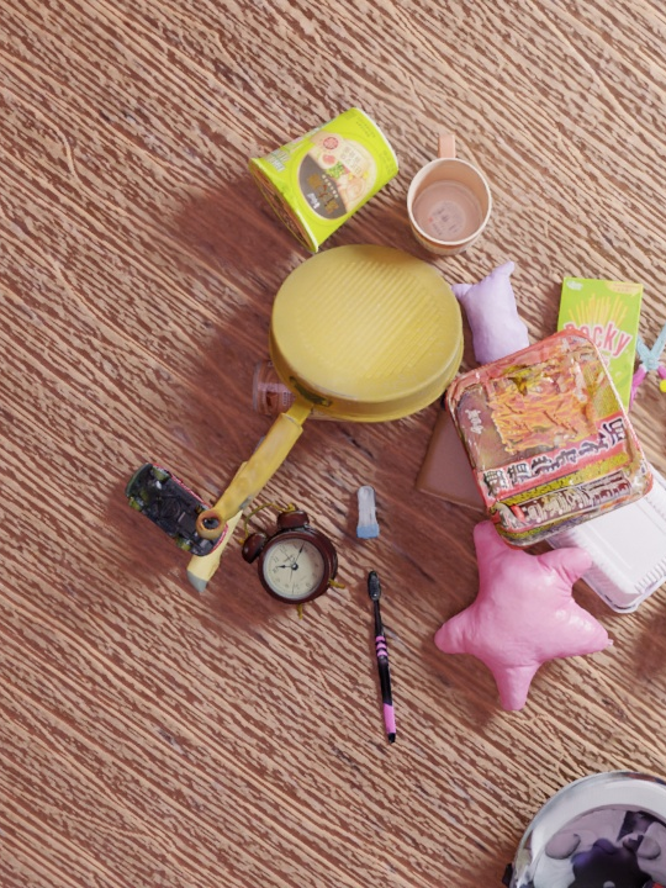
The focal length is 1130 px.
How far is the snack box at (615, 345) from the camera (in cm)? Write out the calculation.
Edges: (638, 284), (625, 408)
True span: about 13.1 cm
Span in pixels = sqrt((638 - 625)^2 + (408 - 284)^2) = 125 px
Distance from the camera = focal length * true span / span in pixels = 1130 * 13.1 / 125 = 118.4 cm
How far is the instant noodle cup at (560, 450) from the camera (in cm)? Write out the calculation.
Edges: (510, 354), (583, 521)
True span: about 18.3 cm
Span in pixels = sqrt((583 - 510)^2 + (521 - 354)^2) = 182 px
Distance from the camera = focal length * true span / span in pixels = 1130 * 18.3 / 182 = 113.6 cm
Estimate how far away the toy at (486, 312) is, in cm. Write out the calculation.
Edges: (483, 277), (508, 355)
True span: about 8.5 cm
Span in pixels = sqrt((508 - 483)^2 + (355 - 277)^2) = 82 px
Distance from the camera = focal length * true span / span in pixels = 1130 * 8.5 / 82 = 117.1 cm
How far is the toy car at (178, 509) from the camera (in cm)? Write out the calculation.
Edges: (132, 476), (216, 545)
True span: about 11.4 cm
Span in pixels = sqrt((216 - 132)^2 + (545 - 476)^2) = 109 px
Distance from the camera = focal length * true span / span in pixels = 1130 * 11.4 / 109 = 118.2 cm
